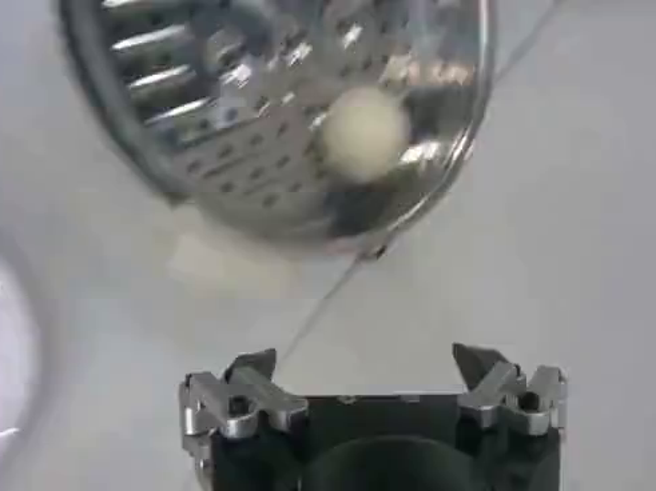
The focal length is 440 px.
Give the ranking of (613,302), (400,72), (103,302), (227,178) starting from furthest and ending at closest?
(613,302), (103,302), (400,72), (227,178)

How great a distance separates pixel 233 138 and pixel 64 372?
0.284m

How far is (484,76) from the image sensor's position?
1.132ft

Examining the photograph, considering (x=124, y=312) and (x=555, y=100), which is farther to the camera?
(x=555, y=100)

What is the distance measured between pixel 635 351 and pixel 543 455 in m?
0.827

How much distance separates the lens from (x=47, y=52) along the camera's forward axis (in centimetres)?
37.3

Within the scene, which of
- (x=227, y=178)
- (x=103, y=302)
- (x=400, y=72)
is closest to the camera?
(x=227, y=178)

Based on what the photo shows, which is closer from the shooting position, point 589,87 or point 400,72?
point 400,72

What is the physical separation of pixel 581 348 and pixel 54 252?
77.5 cm

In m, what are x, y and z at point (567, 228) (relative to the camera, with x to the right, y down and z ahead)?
(0.386, -0.027, 0.682)

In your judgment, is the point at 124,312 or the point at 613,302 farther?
the point at 613,302

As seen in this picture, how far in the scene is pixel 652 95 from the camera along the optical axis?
2.080ft

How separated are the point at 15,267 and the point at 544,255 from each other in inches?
27.13

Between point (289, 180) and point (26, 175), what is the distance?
8.92 inches

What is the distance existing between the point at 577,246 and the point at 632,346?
0.787ft

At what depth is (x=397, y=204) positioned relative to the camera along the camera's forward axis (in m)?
0.335

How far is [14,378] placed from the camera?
14.87 inches

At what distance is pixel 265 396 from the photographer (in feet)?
0.438

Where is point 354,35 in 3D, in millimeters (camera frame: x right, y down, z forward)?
(22, -172, 356)

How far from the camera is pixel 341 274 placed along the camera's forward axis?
0.572 meters

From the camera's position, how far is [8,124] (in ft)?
1.202

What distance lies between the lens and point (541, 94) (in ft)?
1.976

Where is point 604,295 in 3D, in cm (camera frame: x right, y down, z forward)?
(47.5, 8.6, 72.0)
